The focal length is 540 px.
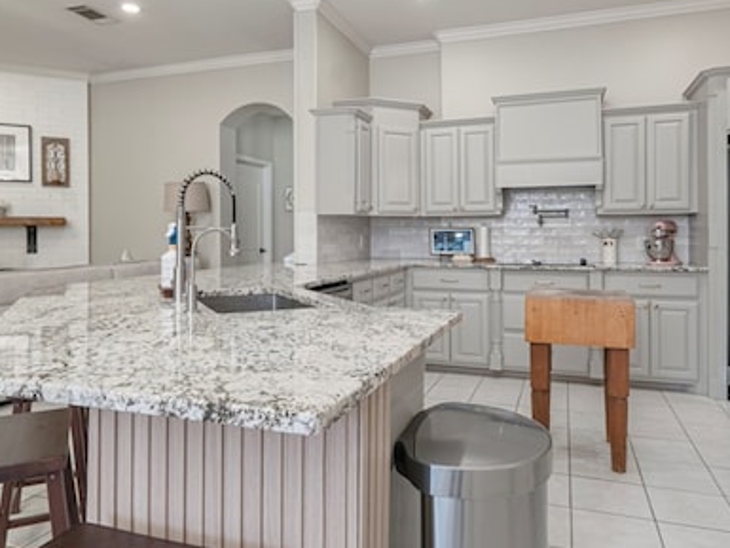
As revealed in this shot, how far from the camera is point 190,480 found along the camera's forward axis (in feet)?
3.93

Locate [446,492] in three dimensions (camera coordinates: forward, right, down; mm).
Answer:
(1275, 189, 493)

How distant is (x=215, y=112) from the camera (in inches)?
237

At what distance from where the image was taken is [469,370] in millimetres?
4583

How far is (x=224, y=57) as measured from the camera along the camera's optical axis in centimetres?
584

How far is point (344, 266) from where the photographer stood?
4.39 m

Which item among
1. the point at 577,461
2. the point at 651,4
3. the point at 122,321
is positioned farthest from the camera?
the point at 651,4

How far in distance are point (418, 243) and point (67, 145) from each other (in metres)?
4.49

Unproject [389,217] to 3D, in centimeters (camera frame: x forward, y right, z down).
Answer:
(512, 24, -56)

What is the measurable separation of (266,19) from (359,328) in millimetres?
4122

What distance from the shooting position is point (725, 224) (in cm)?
363

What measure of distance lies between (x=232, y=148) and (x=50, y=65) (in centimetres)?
235

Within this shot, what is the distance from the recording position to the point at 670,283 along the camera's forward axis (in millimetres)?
3898

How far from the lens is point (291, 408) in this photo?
32.9 inches

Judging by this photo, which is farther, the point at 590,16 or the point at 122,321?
the point at 590,16

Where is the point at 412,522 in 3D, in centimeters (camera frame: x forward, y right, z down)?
(151, 13, 66)

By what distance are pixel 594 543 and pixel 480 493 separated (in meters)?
1.22

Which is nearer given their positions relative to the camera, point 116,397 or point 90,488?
point 116,397

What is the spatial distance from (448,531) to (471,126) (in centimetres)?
389

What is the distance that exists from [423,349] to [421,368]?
0.25m

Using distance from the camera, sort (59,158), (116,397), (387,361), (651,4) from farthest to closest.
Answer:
(59,158) → (651,4) → (387,361) → (116,397)

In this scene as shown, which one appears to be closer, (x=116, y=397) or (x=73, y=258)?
(x=116, y=397)

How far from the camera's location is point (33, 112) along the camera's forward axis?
635cm
